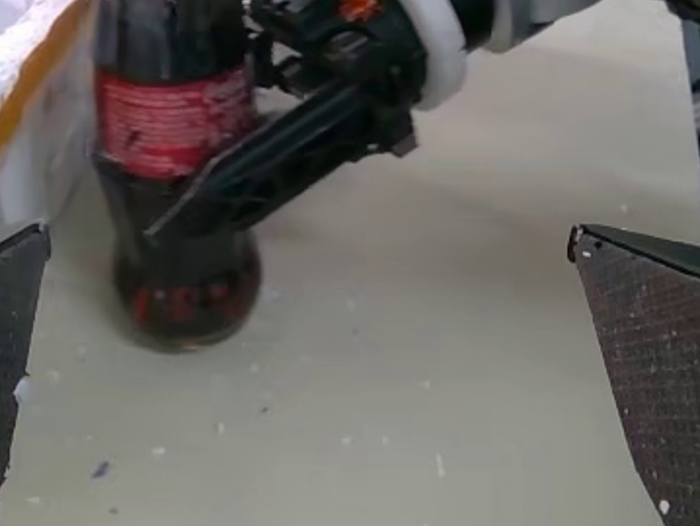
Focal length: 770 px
The camera is separated from pixel (36, 166) by 274 millimetres.
Out of pixel (426, 427) and pixel (316, 121), closest to the camera is pixel (316, 121).
Pixel (410, 427) sits deeper in the scene than pixel (258, 43), by 40 millimetres.
Pixel (691, 170) is at a depth of 410 millimetres.
Going straight from pixel (36, 166) to pixel (258, 43) covers 97 millimetres.
Pixel (197, 299) is at a depth of 268 millimetres.
